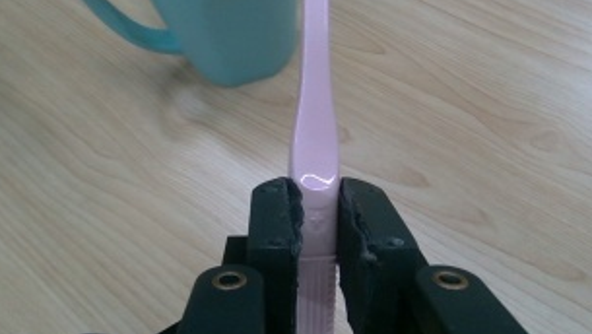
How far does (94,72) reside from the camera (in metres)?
0.284

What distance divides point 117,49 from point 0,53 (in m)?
0.091

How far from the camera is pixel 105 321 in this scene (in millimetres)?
209

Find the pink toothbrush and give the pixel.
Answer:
(315, 125)

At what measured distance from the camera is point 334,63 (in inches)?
10.63

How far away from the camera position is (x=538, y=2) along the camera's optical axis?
276 millimetres

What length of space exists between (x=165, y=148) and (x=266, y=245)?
0.647 feet

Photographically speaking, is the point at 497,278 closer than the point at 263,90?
Yes

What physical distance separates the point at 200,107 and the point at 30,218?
120 millimetres

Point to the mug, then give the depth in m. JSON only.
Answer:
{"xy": [230, 18], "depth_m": 0.219}

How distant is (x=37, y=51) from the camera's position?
0.979ft

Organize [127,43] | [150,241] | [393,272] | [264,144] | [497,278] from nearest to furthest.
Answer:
[393,272] < [497,278] < [150,241] < [264,144] < [127,43]

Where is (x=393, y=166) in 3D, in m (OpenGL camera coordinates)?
(0.053, 0.000, -0.235)

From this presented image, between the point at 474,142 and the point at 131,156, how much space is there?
0.653 ft

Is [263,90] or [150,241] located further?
[263,90]

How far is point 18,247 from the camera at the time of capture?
23.2cm

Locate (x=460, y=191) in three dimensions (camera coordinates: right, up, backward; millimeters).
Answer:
(87, -13, -225)

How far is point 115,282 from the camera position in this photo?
21.8cm

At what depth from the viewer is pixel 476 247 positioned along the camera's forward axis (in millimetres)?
211
